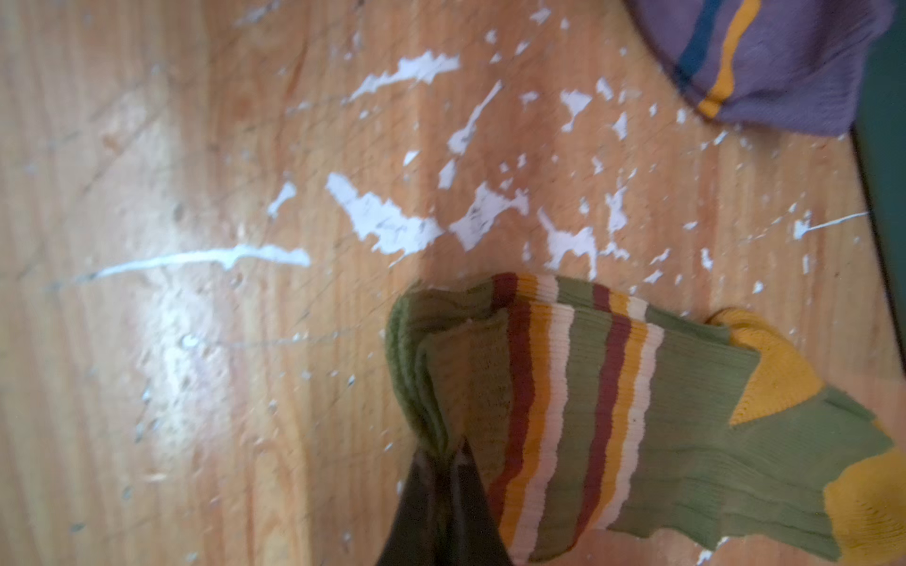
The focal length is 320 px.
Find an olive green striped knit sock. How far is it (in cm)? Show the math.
Location: (637, 421)
Edges: (646, 303), (646, 536)
Apparent span = 536 − 303 = 233 px
Real span ≈ 10.8 cm
Distance = focal length × real span / apparent span = 320 × 10.8 / 233 = 14.8 cm
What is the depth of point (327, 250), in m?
0.097
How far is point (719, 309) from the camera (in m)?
0.160
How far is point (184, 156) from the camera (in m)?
0.084
